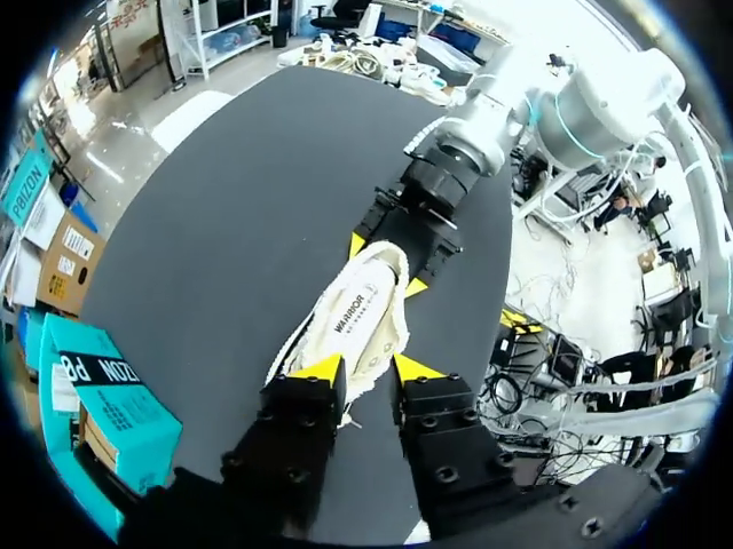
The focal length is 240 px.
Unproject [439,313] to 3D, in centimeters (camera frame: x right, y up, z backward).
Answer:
(9.5, -6.1, -31.6)

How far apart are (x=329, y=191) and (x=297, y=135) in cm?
15.4

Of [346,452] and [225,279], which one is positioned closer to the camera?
[346,452]

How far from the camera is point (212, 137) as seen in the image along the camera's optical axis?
36.5 cm

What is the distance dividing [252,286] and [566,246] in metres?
2.16

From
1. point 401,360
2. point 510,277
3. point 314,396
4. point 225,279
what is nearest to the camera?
point 314,396

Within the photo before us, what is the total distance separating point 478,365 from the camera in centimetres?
29.9

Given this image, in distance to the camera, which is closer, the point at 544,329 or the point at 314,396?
the point at 314,396

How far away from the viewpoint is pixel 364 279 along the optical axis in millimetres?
290

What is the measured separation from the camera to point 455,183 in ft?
0.71

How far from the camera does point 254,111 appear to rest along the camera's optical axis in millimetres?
405

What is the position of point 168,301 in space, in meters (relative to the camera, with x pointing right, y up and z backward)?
(-0.286, -0.046, -0.257)

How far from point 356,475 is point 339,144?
0.52 meters

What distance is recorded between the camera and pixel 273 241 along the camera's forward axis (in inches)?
12.30

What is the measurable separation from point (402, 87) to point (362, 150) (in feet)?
2.77

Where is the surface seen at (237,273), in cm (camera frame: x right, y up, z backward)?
(-17.5, -0.6, -28.9)

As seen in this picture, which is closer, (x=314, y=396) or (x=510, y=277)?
(x=314, y=396)

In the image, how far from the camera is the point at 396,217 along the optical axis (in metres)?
0.35

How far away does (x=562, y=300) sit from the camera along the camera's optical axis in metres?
1.32

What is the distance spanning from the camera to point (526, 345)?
0.93m

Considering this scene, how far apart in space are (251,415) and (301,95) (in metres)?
0.62

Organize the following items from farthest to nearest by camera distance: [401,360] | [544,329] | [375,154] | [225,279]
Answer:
[544,329]
[375,154]
[225,279]
[401,360]

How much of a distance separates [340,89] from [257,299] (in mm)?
516
